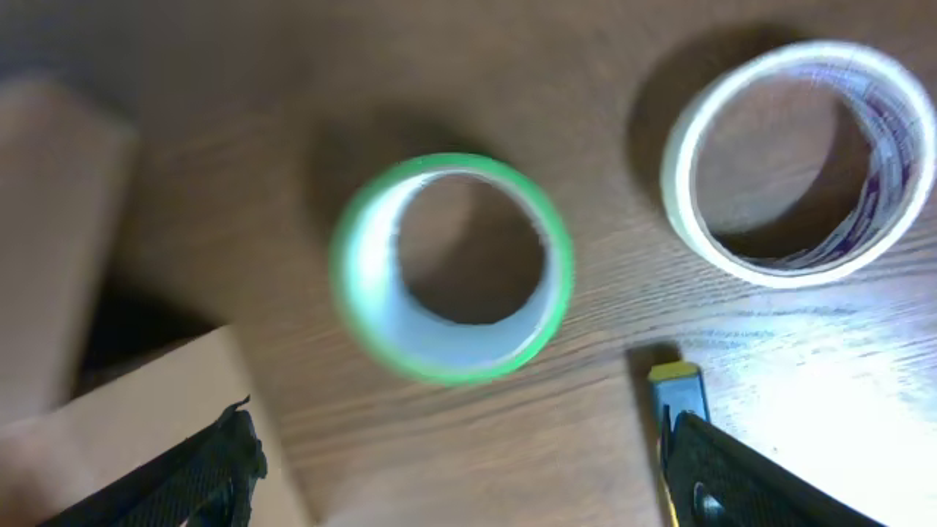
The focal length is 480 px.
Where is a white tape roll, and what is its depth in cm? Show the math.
Pixel: (876, 147)
Edges: (750, 61), (854, 269)
Size in the image = √((854 − 750)² + (269 − 61)²) = 233 px
True size ≈ 9.4 cm
Distance from the camera = focal length × true size / size in the image = 480 × 9.4 / 233 = 19.4 cm
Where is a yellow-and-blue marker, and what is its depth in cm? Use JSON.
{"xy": [677, 398], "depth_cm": 21.9}
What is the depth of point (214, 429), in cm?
8.1
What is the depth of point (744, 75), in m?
0.189
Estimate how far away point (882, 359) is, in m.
0.218
